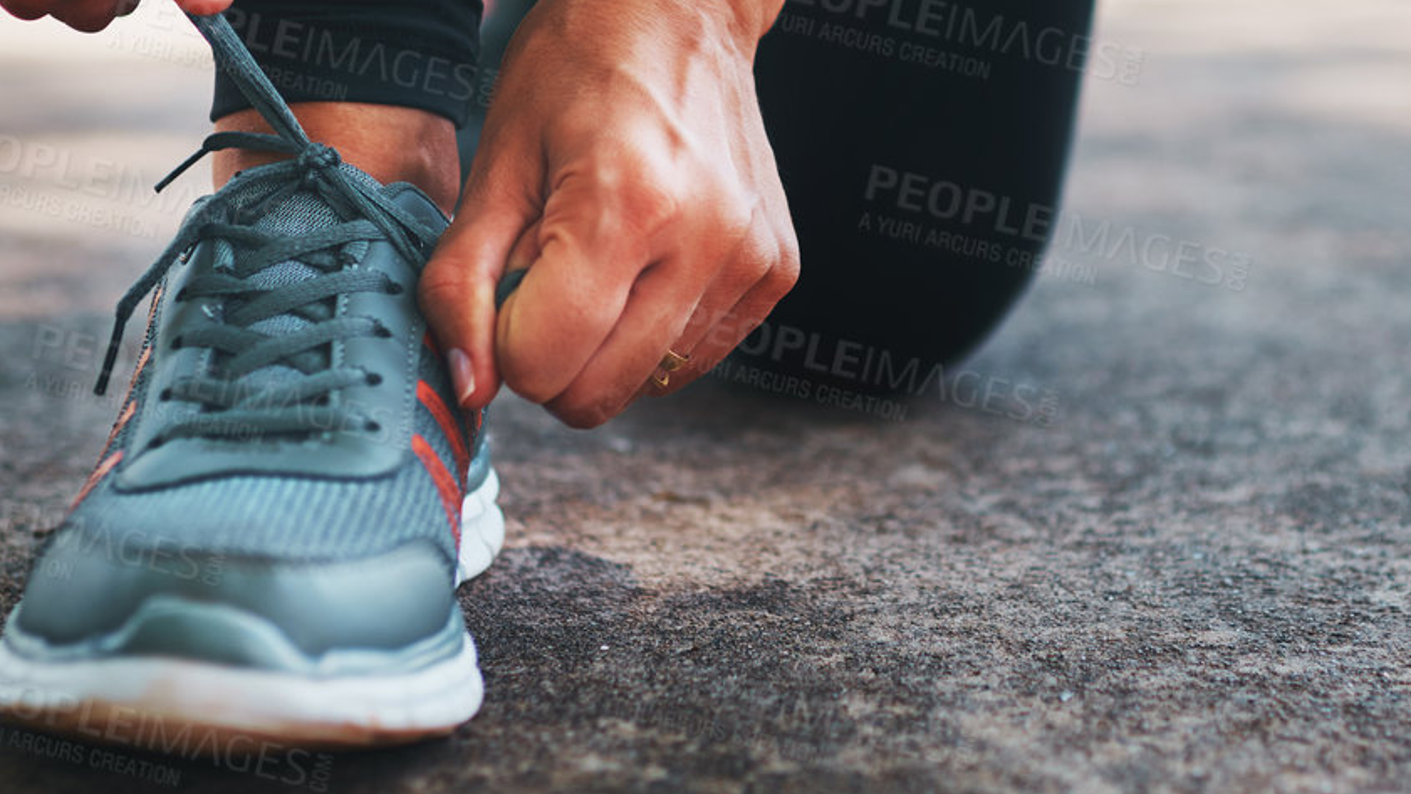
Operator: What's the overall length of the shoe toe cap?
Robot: 3.5 inches.
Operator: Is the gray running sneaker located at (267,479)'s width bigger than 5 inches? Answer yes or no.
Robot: No.
